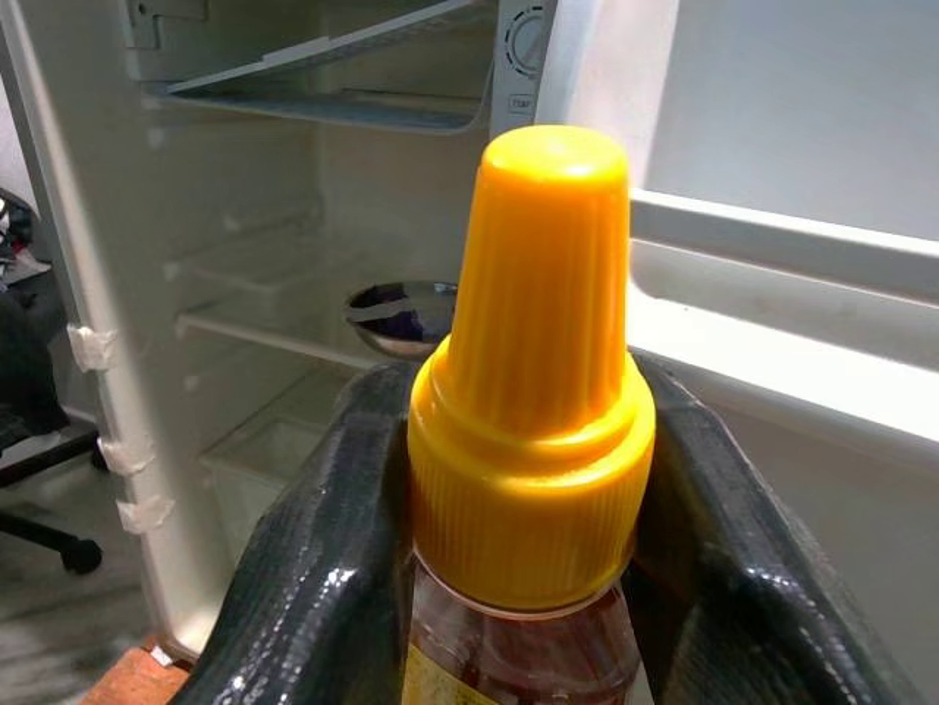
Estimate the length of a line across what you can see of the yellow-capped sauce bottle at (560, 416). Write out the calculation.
Real size: about 2.8 cm
Edges: (408, 412), (655, 420)
Size in pixels = sqrt((655 - 408)^2 + (420 - 412)^2) = 247 px
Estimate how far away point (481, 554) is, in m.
0.07
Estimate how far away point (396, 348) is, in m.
0.53
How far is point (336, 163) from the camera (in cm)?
75.3
